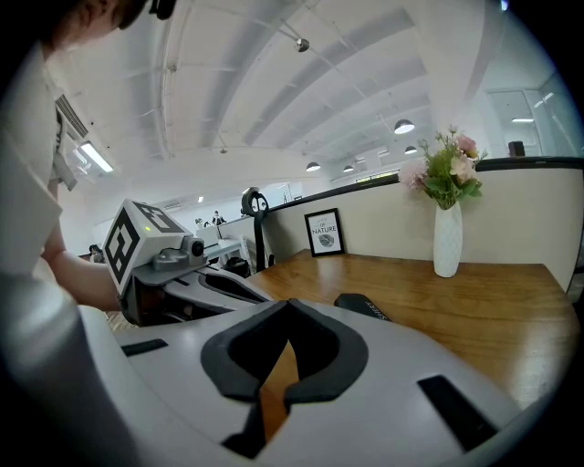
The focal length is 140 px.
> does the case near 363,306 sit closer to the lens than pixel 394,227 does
yep
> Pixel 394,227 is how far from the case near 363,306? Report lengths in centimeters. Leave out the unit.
33.5
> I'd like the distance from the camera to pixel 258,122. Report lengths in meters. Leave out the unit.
3.195
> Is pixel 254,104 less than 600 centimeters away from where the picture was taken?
yep
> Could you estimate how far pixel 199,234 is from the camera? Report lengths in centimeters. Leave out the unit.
157.9
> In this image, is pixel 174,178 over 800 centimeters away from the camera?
nope
